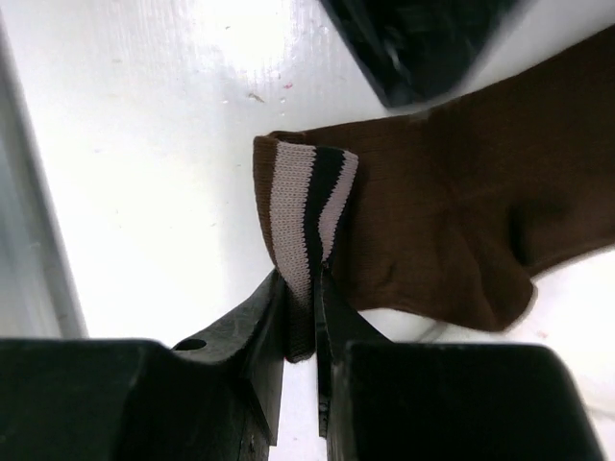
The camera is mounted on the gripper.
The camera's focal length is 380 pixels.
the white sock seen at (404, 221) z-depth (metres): 0.15
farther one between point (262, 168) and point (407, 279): point (407, 279)
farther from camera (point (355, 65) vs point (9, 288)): point (9, 288)
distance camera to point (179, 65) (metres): 0.16
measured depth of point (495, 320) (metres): 0.15
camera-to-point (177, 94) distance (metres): 0.16
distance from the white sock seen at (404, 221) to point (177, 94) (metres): 0.11
